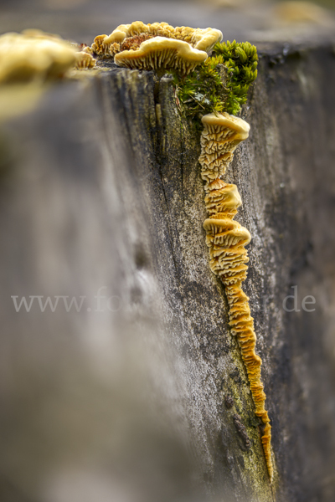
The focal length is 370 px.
[INFO] the green moss clump located at (219,81) camera depth: 6in
[INFO] the spot at (270,198) distance from lens: 8in
[INFO] measured depth of the pale cream fungus cap located at (228,123): 5in
[INFO] deeper object, the vertical line of fungi located at (232,248) vs the spot at (42,393): the vertical line of fungi located at (232,248)
[INFO] farther one between the spot at (232,54) and the spot at (79,326): the spot at (232,54)
[INFO] the vertical line of fungi located at (232,248) to the pale cream fungus cap located at (228,123) straight line: 2in
